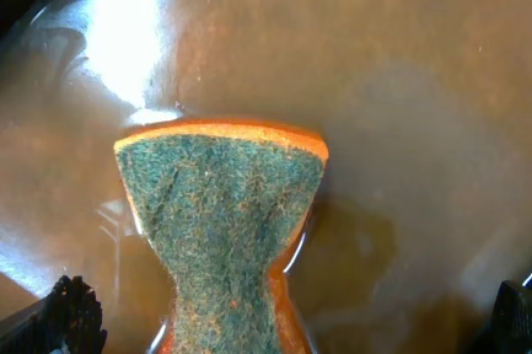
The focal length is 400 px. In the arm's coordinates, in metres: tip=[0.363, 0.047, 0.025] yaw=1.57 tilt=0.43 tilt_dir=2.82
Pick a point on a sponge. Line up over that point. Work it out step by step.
Sponge: pixel (222, 176)
Spot straight below the gripper: (278, 262)
Error right in the image ≈ -0.016 m
Error up in the image ≈ 0.030 m
Image right, in the arm's axes = (cos(yaw), sin(yaw)) = (cos(1.57), sin(1.57)) = (0.001, 1.000)
Image up, in the arm's axes = (-sin(yaw), cos(yaw)) = (-1.000, 0.001)
Move = error right × image right + error up × image up = -0.016 × (0.001, 1.000) + 0.030 × (-1.000, 0.001) = (-0.030, -0.016) m
Goal = tip + move = (0.363, 0.047) + (-0.030, -0.016) = (0.333, 0.031) m
Distance to move = √((-0.030)² + (-0.016)²) = 0.034 m
Already lined up (within 0.02 m)? 0.034 ≥ 0.02, so no
